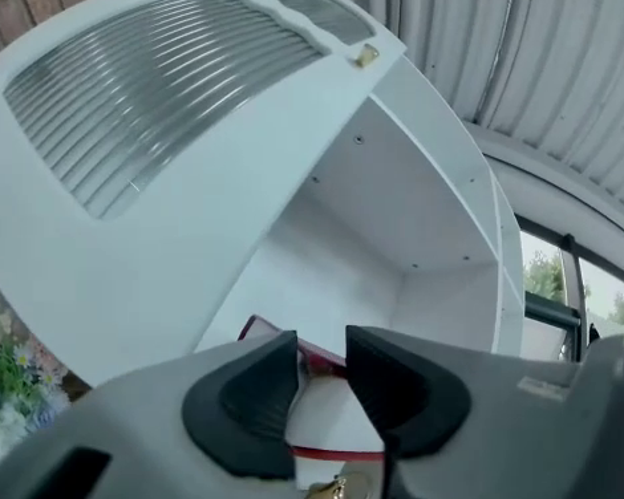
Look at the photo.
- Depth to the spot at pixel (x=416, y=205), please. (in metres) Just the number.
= 0.305
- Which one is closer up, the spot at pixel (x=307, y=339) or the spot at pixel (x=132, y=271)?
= spot at pixel (x=132, y=271)
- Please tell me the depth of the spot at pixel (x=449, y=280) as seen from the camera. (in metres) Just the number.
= 0.392
